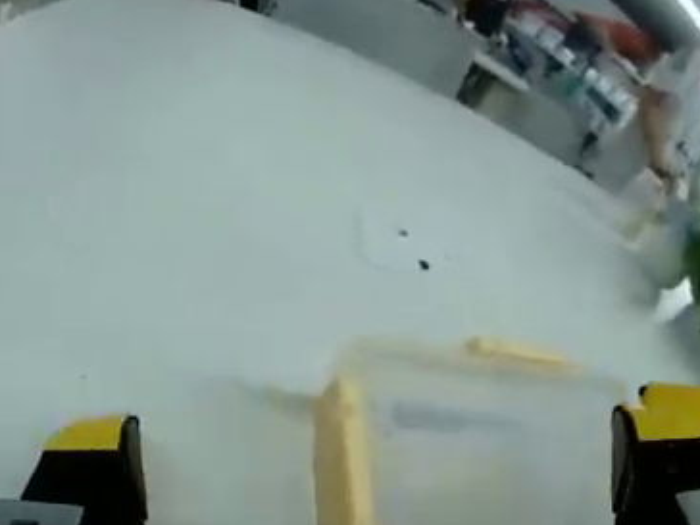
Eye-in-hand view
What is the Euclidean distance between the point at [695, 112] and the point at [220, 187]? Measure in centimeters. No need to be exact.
148 cm

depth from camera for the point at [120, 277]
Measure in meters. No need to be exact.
0.18 m

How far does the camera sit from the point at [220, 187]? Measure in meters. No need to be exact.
0.27 m

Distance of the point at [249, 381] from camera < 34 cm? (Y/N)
Y

